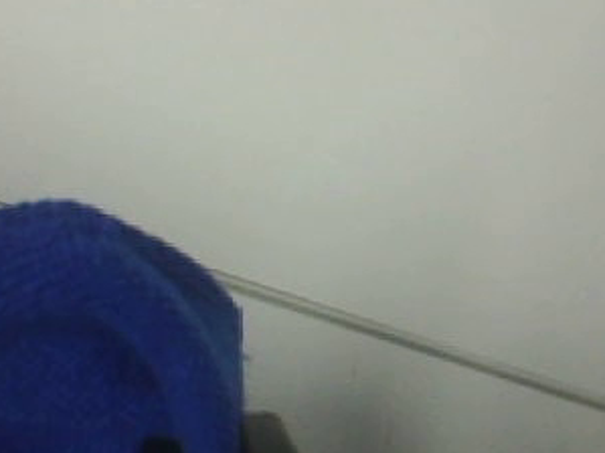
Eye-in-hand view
Q: the depth at the surface at (112,7) (centimeters)? Leave out the unit.
A: 27.6
Q: Find how much deeper the surface at (353,55) is than the surface at (425,371) in this image. Report lengths in centimeters. Leave out the unit.
A: 3.9
Q: What's the depth of the surface at (233,126) in this frame (centimeters)? Leave out the unit.
A: 25.9
Q: Please determine how far apart the surface at (425,371) and the surface at (555,367) are. Report lengths in centimeters. Leave out the unit.
A: 2.8
Q: Let me know the depth of the surface at (555,367). Report lengths in centimeters. Leave out the unit.
A: 23.1
Q: How far does the surface at (510,158) lie from the point of view of this shot (centimeters)? Leave out the unit.
A: 25.5
Q: The surface at (391,429) — depth (centimeters)? Leave out the unit.
A: 22.4
